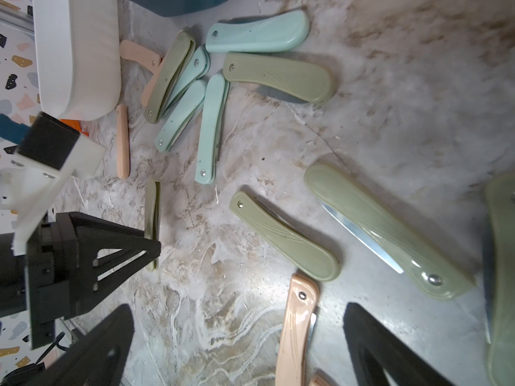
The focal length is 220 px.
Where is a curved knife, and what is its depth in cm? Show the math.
Location: (410, 253)
Edge pixels: (371, 250), (398, 217)
Size in pixels = √((398 − 371)² + (250 − 217)²) = 43 px
True size ≈ 2.5 cm
Distance = focal length × true size ÷ size in pixels = 220 × 2.5 ÷ 43 = 12.8 cm
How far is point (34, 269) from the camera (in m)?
0.137
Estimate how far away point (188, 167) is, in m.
0.241
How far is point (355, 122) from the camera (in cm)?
13.9
